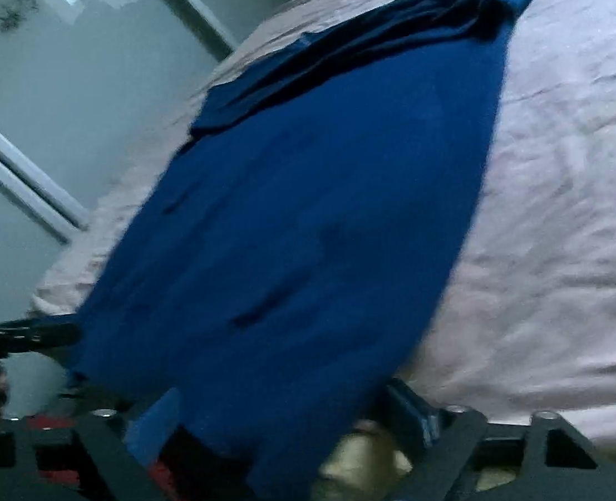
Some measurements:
Q1. So how far away from us is the spot at pixel (99,475) in this picture?
A1. 0.060 metres

Q2. So how far away from us is the spot at pixel (110,462) in this picture?
A2. 0.064 metres

Q3. So how far away from us is the spot at pixel (215,353) in this picture?
A3. 0.214 metres

Q4. So how far away from us is the spot at pixel (185,245) in this picture?
A4. 0.324 metres

Q5. So how far away from us is the spot at pixel (260,209) in this picture?
A5. 0.292 metres

Q6. So how far away from us is the spot at pixel (568,382) in this picture?
A6. 0.114 metres

Q7. In this picture, how far from the camera is the spot at pixel (556,33)?
A7. 0.243 metres

